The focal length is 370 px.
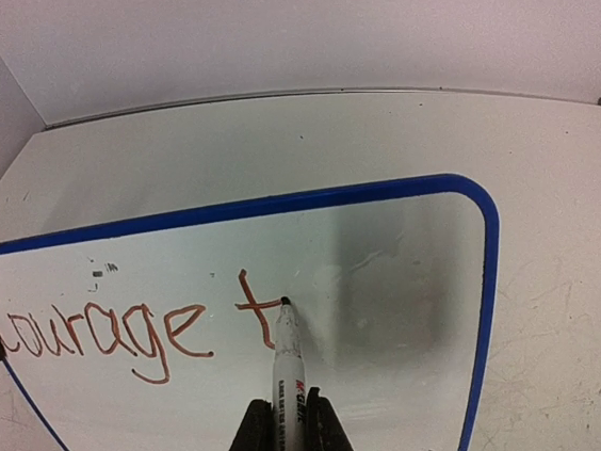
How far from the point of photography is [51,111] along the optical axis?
0.684 m

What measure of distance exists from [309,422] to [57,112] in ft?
2.889

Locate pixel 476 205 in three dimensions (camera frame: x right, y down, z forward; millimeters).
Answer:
(62, -7, 120)

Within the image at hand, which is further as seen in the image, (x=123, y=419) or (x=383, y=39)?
(x=383, y=39)

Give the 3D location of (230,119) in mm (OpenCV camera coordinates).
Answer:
(-102, -156, 521)

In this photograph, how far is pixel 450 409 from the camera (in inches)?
6.29

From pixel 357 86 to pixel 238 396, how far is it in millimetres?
501

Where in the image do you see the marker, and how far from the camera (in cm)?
(290, 347), 11.5 cm

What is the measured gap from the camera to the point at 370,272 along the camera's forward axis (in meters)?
0.135

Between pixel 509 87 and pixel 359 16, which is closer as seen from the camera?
pixel 359 16

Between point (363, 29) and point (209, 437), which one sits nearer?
point (209, 437)

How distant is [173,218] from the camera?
134mm

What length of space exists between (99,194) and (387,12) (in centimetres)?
48.1

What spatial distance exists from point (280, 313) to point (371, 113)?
0.394 meters

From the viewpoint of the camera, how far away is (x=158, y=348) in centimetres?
15.9

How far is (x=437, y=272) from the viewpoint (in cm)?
13.2

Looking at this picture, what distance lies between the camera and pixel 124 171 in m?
0.497

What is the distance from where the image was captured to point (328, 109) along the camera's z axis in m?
0.493
